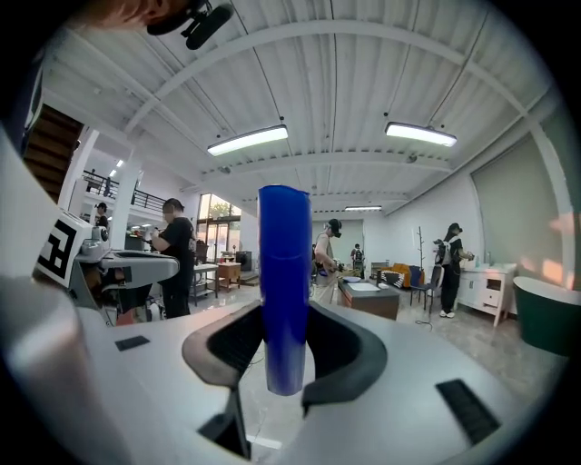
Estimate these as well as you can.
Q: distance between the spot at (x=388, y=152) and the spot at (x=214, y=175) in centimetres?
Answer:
347 cm
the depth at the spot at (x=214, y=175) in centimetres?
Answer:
269 cm
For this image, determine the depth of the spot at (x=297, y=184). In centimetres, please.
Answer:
344 cm
